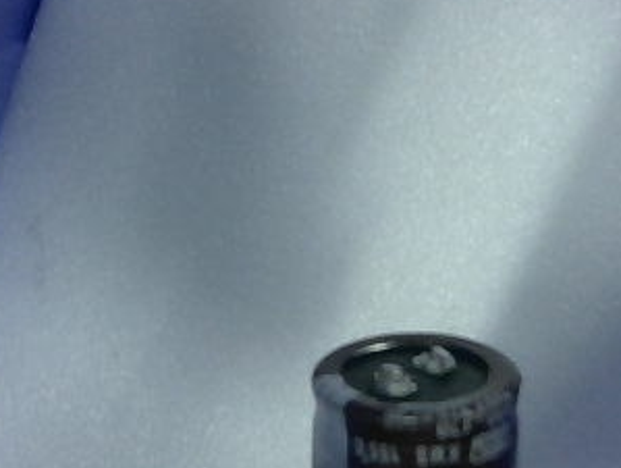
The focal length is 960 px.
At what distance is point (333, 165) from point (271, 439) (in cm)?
7.0

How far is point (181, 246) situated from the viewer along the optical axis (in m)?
0.222

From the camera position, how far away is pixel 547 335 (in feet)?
0.755

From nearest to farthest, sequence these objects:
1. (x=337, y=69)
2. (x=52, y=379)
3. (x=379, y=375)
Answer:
(x=379, y=375) → (x=337, y=69) → (x=52, y=379)

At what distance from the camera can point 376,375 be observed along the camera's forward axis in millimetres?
139

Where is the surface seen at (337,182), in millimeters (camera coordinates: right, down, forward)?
(6, -12, 218)

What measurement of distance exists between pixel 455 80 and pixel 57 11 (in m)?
0.088

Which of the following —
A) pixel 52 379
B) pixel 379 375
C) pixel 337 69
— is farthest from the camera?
pixel 52 379

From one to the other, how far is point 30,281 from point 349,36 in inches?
3.64

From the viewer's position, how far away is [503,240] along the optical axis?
22.3 centimetres

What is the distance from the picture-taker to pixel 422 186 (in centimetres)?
21.9

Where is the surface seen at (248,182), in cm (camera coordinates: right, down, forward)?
(-1.4, -1.2, 21.8)

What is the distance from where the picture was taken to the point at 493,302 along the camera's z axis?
227 mm

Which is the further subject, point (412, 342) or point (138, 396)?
point (138, 396)

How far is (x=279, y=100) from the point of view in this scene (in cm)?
21.3

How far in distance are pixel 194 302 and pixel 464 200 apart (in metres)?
0.067

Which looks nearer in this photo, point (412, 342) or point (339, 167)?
point (412, 342)

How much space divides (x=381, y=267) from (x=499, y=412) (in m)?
0.096

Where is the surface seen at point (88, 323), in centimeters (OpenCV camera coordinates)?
(-5.2, 2.1, 22.8)

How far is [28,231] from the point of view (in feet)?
0.725

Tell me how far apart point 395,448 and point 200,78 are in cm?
11.1

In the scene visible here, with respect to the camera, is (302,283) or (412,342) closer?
(412,342)

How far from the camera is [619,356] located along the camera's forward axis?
0.232 meters
